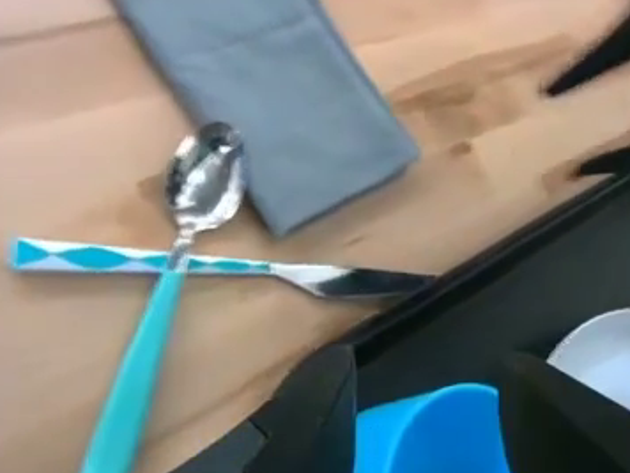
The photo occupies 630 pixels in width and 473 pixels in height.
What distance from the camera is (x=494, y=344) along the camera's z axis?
35.1 centimetres

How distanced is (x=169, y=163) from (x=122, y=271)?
0.214ft

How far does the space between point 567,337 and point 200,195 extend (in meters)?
0.257

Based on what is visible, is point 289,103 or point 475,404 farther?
point 289,103

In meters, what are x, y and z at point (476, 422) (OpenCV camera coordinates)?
(0.073, 0.083, 0.246)

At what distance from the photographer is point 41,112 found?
303mm

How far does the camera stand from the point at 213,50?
13.75 inches

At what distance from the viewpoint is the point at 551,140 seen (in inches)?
17.24

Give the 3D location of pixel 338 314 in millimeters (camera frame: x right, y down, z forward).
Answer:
(14, 44, 321)

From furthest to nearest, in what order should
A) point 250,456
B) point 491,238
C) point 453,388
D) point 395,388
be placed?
point 491,238
point 395,388
point 453,388
point 250,456

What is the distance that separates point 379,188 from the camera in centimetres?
36.2

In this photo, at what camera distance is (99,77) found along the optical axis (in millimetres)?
321

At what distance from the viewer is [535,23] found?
480mm

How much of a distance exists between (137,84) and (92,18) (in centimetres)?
4.3

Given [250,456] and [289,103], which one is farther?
[289,103]

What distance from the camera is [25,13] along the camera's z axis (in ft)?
1.045

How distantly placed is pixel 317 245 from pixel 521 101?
0.727 feet

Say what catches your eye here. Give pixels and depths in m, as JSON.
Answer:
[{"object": "spoon", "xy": [202, 178], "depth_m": 0.306}, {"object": "knife", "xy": [335, 279], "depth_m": 0.326}]
